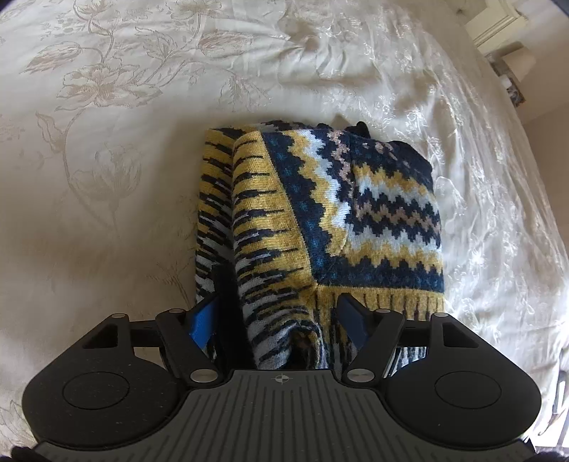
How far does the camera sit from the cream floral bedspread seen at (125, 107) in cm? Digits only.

16.6

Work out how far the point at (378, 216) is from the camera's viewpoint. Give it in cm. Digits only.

19.8

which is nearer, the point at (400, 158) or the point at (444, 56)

point at (400, 158)

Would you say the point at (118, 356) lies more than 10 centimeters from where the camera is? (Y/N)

N

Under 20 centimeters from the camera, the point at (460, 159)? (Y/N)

N

